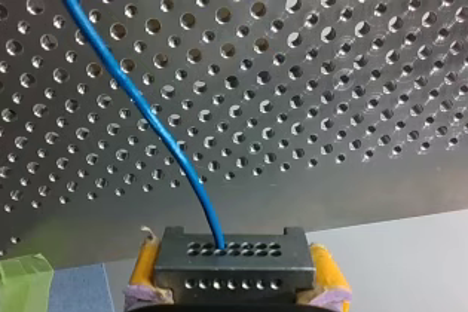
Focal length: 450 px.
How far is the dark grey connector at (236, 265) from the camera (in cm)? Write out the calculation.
Actual span: about 3.7 cm
Opposite edges: (155, 264), (314, 266)
Span in pixels = sqrt((314 - 155)^2 + (266 - 264)^2) = 159 px
Depth = focal length * actual span / span in pixels = 450 * 3.7 / 159 = 10.5 cm
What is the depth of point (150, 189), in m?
0.319
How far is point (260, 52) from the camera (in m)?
0.267
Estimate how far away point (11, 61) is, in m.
0.260
